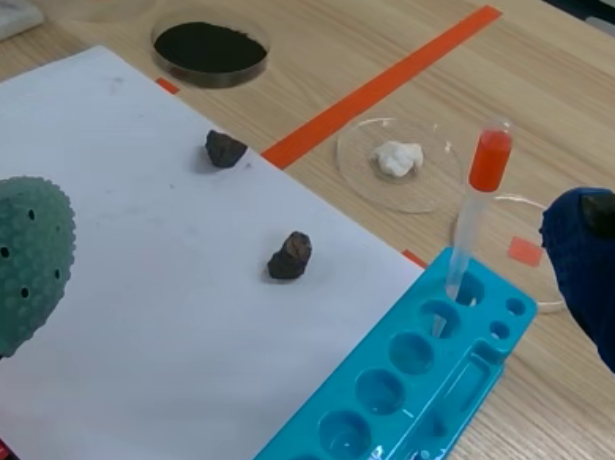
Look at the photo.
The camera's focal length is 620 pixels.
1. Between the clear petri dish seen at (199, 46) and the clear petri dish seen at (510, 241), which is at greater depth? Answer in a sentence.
Between the clear petri dish seen at (510, 241) and the clear petri dish seen at (199, 46), the one that lies farther from the camera is the clear petri dish seen at (199, 46).
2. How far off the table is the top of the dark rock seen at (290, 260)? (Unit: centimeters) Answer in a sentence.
Measured up from the table, the highest point of the dark rock seen at (290, 260) is at 2.0 centimetres.
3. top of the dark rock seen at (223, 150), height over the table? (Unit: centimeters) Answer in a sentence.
Measured up from the table, the highest point of the dark rock seen at (223, 150) is at 1.7 centimetres.
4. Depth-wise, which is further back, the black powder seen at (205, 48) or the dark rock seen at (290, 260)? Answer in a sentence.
As for the black powder seen at (205, 48) and the dark rock seen at (290, 260), the farther away is the black powder.
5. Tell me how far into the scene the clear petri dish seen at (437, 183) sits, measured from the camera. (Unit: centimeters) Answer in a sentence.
From the look of it, the clear petri dish seen at (437, 183) is 42.8 centimetres from the camera.
